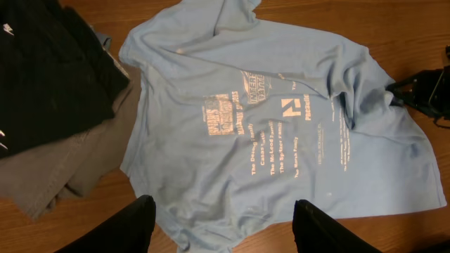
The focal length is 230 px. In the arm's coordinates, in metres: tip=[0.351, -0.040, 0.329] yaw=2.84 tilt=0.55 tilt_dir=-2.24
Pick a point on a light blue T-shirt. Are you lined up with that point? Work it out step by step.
Light blue T-shirt: at (271, 128)
Spot straight below the gripper: (186, 154)
Gap right in the image ≈ 0.166 m
Gap up in the image ≈ 0.049 m
Image right, in the arm's axes = (cos(yaw), sin(yaw)) = (cos(2.84), sin(2.84)) = (-0.955, 0.297)
Image up, in the arm's axes = (-sin(yaw), cos(yaw)) = (-0.297, -0.955)
Move = gap right × image right + gap up × image up = 0.166 × (-0.955, 0.297) + 0.049 × (-0.297, -0.955) = (-0.173, 0.003) m
New position = tip + move = (0.351, -0.040) + (-0.173, 0.003) = (0.178, -0.037) m
Length of the move = √((-0.173)² + 0.003²) = 0.173 m
Lined up (within 0.02 m)? 0.173 ≥ 0.02, so no
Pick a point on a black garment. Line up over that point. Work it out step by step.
Black garment: at (63, 81)
Spot straight below the gripper: (186, 154)
Gap right in the image ≈ -0.151 m
Gap up in the image ≈ 0.094 m
Image right, in the arm's axes = (cos(yaw), sin(yaw)) = (cos(2.84), sin(2.84)) = (-0.955, 0.297)
Image up, in the arm's axes = (-sin(yaw), cos(yaw)) = (-0.297, -0.955)
Move = gap right × image right + gap up × image up = -0.151 × (-0.955, 0.297) + 0.094 × (-0.297, -0.955) = (0.116, -0.135) m
New position = tip + move = (0.351, -0.040) + (0.116, -0.135) = (0.467, -0.175) m
Length of the move = √(0.116² + (-0.135)²) = 0.178 m
Lined up before moving (within 0.02 m)? 0.178 ≥ 0.02, so no
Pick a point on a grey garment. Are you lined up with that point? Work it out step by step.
Grey garment: at (55, 171)
Spot straight below the gripper: (186, 154)
Gap right in the image ≈ -0.177 m
Gap up in the image ≈ -0.016 m
Image right, in the arm's axes = (cos(yaw), sin(yaw)) = (cos(2.84), sin(2.84)) = (-0.955, 0.297)
Image up, in the arm's axes = (-sin(yaw), cos(yaw)) = (-0.297, -0.955)
Move = gap right × image right + gap up × image up = -0.177 × (-0.955, 0.297) + (-0.016) × (-0.297, -0.955) = (0.174, -0.037) m
New position = tip + move = (0.351, -0.040) + (0.174, -0.037) = (0.525, -0.077) m
Length of the move = √(0.174² + (-0.037)²) = 0.178 m
Lined up (within 0.02 m)? 0.178 ≥ 0.02, so no
